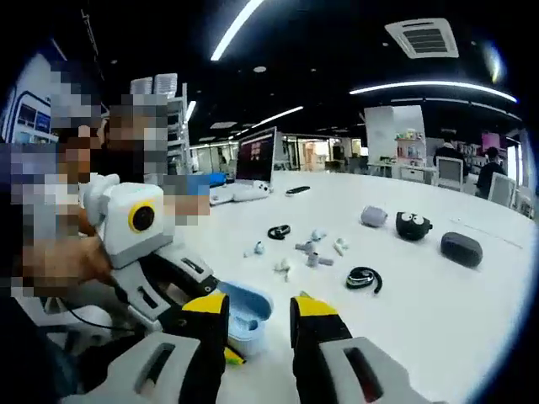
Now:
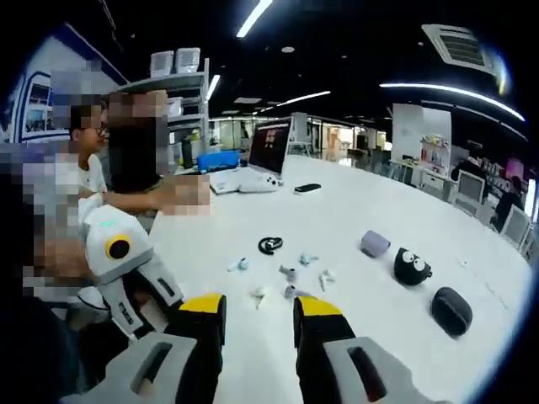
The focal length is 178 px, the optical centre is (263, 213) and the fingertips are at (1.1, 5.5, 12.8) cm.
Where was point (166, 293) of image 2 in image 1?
[193, 271]
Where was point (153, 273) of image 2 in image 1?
[176, 254]
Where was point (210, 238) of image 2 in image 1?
[216, 237]
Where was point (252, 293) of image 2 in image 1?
[277, 267]
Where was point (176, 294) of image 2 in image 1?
[205, 270]
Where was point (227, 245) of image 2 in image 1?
[236, 240]
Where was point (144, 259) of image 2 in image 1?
[165, 240]
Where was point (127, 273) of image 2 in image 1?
[145, 257]
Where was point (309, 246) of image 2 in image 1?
[317, 227]
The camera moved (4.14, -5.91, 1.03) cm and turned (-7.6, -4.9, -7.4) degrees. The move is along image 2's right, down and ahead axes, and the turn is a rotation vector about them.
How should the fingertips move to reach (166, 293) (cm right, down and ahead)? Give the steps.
Same point in image 1: (193, 271)
Lens distortion: too large to triangulate
Depth ~ 14.8 cm
Right of the camera ~ -9.8 cm
Down from the camera ~ 8.2 cm
From the fingertips = (right, down, depth) - fingertips = (-9.8, 8.2, 14.8) - (1.1, 5.5, 12.8) = (-10.9, 2.7, 2.0) cm
Would closing now pinch that exact spot? no
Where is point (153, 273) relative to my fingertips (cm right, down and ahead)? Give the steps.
Same point in image 1: (176, 254)
Lens distortion: too large to triangulate
Depth ~ 15.5 cm
Right of the camera ~ -11.6 cm
Down from the camera ~ 6.5 cm
From the fingertips = (right, down, depth) - fingertips = (-11.6, 6.5, 15.5) - (1.1, 5.5, 12.8) = (-12.7, 1.0, 2.7) cm
Would closing now pinch that exact spot? no
